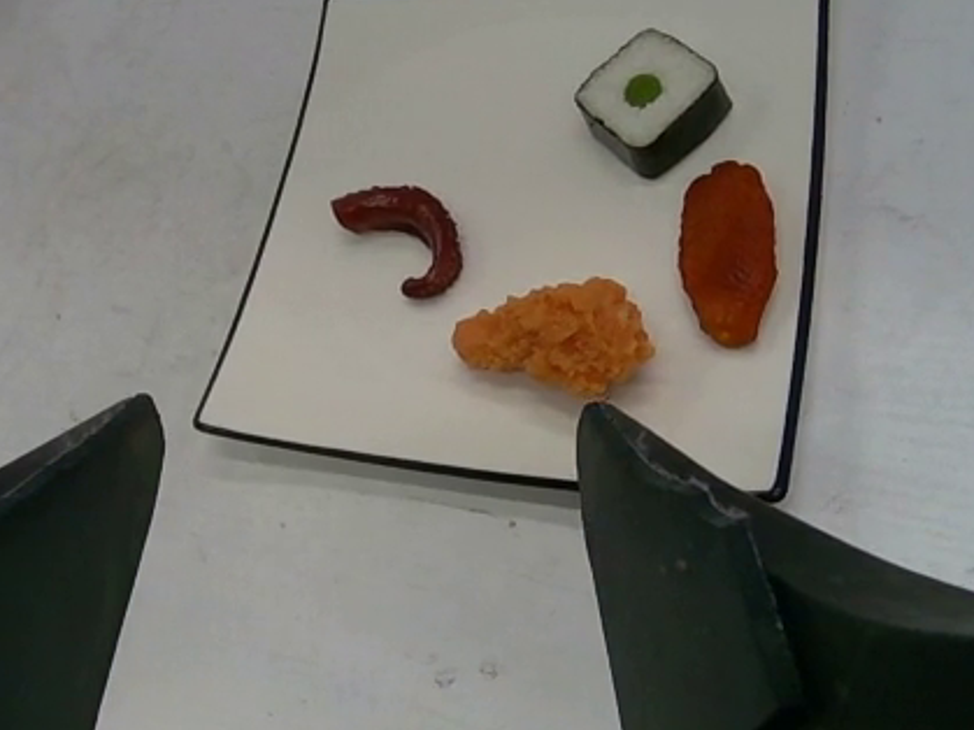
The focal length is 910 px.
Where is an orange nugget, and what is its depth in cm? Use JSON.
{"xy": [726, 238], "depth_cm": 29.9}
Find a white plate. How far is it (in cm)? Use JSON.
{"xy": [442, 91], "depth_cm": 39.7}
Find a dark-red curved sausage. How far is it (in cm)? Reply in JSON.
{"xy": [412, 212], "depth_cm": 35.8}
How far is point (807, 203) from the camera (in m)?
0.311
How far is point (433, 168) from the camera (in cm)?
38.1
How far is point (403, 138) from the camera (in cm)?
39.3
